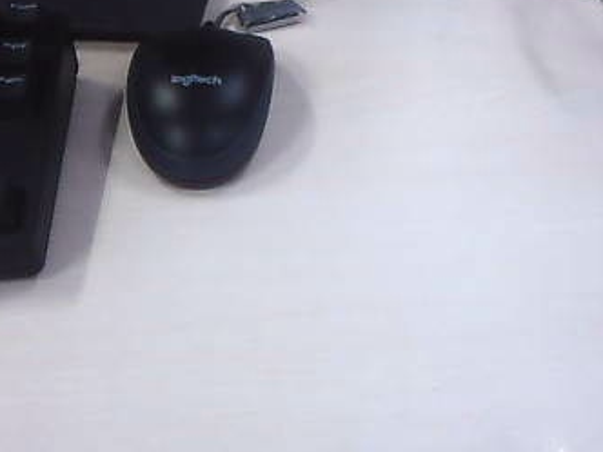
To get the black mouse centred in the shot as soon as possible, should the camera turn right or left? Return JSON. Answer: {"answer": "left"}
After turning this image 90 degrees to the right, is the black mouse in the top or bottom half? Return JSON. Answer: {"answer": "top"}
